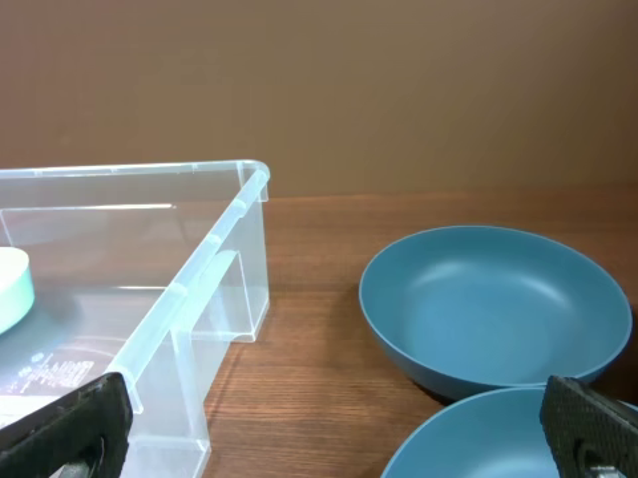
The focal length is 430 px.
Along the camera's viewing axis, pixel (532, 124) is 54.6 centimetres out.
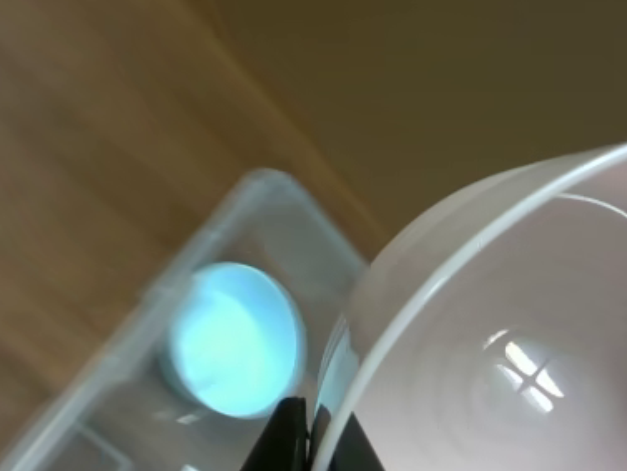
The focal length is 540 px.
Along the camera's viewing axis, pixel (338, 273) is 42.8 centimetres out.
